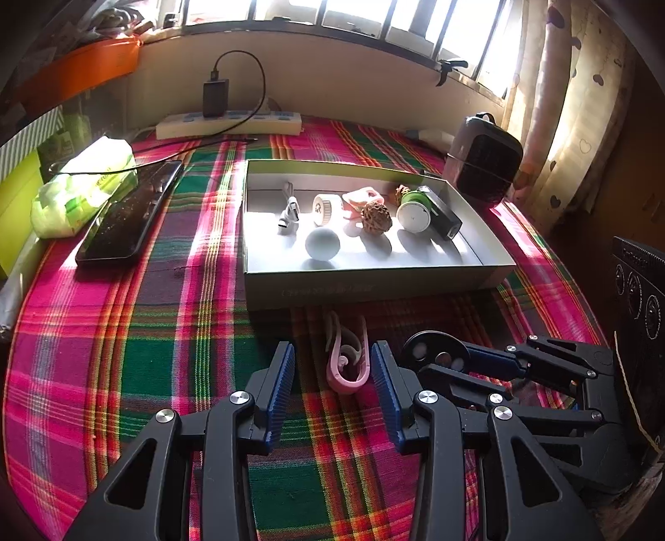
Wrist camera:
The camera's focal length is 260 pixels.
**Range to the black block at pixel 443,214? Roughly is fine.**
That's 245 mm.

**Tell me the distance from the camera to the white ball at pixel 321,245. Roughly is fine.**
Roughly 184 mm.

**Say the depth of the white-and-green spool at pixel 412,215. Roughly is fine.**
It's roughly 235 mm from the lens.

**how far is it the white ball at pixel 321,245 to the surface at 468,369
Roughly is fine.**
My estimate is 132 mm.

**Checking: how far is the plaid cloth at pixel 125,333 from the pink clip at pixel 348,358? Roughly is fine.**
Straight line: 148 mm.

